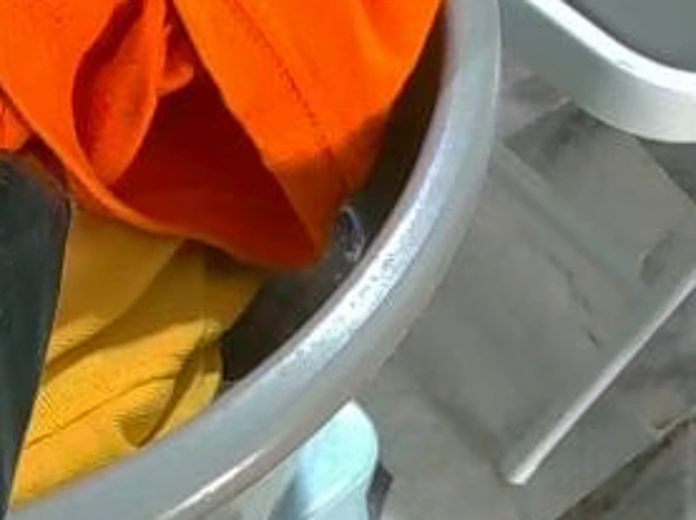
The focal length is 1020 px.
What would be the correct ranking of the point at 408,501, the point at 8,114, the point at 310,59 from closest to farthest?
1. the point at 8,114
2. the point at 310,59
3. the point at 408,501

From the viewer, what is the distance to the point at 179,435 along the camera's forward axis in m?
0.19

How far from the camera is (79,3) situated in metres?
0.19

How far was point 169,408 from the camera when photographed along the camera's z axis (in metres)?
0.23

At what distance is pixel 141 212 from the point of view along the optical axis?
0.736ft

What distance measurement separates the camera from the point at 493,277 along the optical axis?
950 mm

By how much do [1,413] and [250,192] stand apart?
0.16 metres

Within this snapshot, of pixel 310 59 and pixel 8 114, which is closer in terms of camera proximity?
pixel 8 114

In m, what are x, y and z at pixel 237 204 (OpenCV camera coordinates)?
(-0.027, -0.013, 0.244)

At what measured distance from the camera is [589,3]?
1.708 feet

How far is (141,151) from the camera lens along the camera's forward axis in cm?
23.0

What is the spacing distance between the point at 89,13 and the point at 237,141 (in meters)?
0.05

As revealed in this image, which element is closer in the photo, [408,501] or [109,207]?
[109,207]

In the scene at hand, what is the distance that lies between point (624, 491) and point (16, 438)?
2.753 ft

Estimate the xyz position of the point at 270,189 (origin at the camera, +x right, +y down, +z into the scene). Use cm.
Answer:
(-1.9, -1.7, 24.8)

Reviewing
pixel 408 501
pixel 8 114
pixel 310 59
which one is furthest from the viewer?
pixel 408 501

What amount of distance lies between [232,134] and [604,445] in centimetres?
71.8

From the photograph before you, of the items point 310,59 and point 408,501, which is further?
point 408,501

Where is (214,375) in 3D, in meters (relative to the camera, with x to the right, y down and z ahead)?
(-0.032, 0.027, 0.246)

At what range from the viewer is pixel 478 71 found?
25.5cm

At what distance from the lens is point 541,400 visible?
35.23 inches

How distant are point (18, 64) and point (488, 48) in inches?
4.88

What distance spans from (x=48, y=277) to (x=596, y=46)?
1.480 feet
